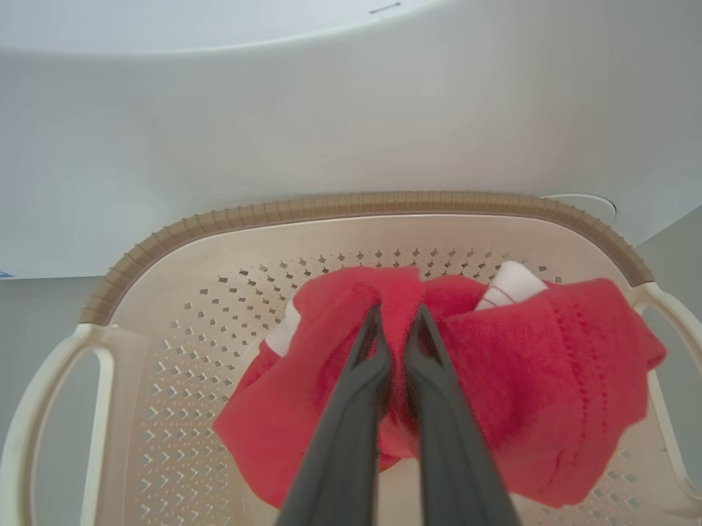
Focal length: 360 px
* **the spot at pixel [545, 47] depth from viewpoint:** 0.115 metres
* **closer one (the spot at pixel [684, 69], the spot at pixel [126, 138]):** the spot at pixel [684, 69]
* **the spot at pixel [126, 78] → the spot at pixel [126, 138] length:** 0.037 metres
